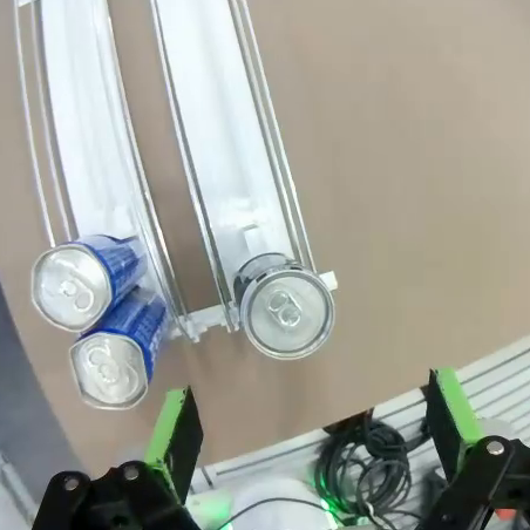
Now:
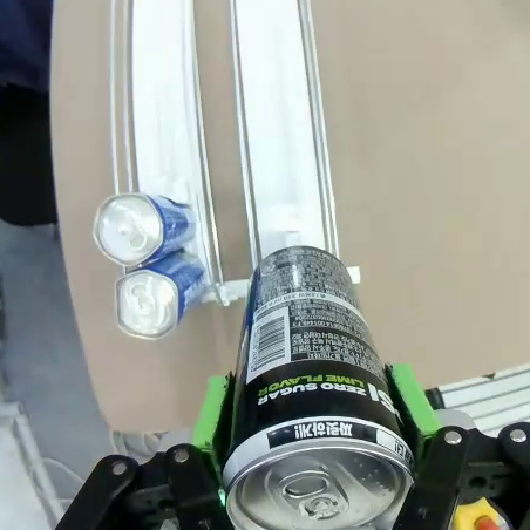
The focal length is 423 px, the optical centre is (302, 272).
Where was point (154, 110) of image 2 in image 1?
[79, 134]
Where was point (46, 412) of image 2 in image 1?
[30, 455]
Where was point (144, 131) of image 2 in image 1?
[72, 160]
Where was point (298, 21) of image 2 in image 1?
[227, 8]
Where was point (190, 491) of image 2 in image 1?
on the gripper
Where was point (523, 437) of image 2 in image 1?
on the gripper
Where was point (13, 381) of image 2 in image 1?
out of view
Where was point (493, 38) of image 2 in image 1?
[442, 1]
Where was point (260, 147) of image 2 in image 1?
[205, 156]
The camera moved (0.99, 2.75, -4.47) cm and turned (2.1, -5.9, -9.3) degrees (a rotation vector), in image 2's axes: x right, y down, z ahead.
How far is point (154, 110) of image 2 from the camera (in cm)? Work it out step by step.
In image 1: (79, 134)
Lens distortion: too large to triangulate
Depth ≈ 39.5 cm
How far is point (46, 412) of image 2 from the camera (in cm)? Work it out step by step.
In image 1: (30, 455)
Lens distortion: too large to triangulate
Depth ≈ 133.5 cm
